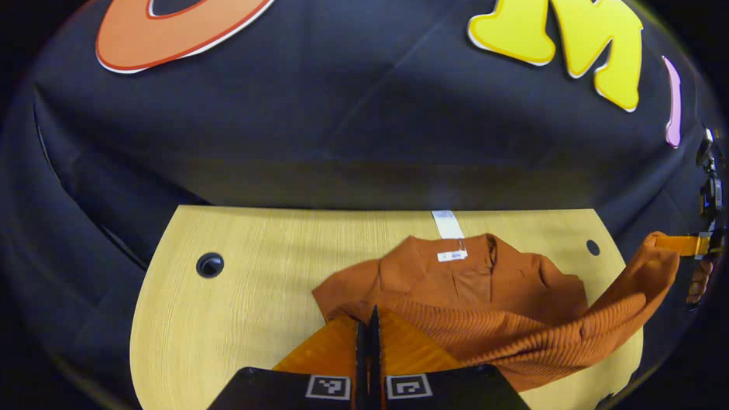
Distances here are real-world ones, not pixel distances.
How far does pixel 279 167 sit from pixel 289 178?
0.087 ft

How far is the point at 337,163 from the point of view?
29.1 centimetres

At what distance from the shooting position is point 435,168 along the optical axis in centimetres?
29.4

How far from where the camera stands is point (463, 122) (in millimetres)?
226

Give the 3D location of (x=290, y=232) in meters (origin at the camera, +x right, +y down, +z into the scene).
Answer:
(-0.119, 0.051, 0.387)

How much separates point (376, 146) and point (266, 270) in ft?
0.840

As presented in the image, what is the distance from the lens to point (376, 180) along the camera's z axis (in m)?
0.319

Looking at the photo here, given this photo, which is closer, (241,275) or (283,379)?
(283,379)

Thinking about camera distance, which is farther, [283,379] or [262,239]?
[262,239]

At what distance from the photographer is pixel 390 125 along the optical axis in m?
0.237

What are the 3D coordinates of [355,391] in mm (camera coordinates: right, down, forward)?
(-4, 73, 63)

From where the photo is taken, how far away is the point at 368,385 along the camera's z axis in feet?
0.229

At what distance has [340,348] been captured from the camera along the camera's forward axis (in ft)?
0.308

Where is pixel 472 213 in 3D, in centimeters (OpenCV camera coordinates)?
(18.9, 1.7, 40.2)

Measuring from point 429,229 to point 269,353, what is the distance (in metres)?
0.318

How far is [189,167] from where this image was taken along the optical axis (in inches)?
11.71

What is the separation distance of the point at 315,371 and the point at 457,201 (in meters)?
0.344

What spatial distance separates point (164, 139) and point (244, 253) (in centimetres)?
23.6

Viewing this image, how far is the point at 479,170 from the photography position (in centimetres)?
29.5

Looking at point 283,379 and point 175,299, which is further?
point 175,299

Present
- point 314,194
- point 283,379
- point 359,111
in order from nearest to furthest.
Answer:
point 283,379 → point 359,111 → point 314,194

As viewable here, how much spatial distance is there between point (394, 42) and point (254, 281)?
377 millimetres

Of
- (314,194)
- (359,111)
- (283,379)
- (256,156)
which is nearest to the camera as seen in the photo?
(283,379)
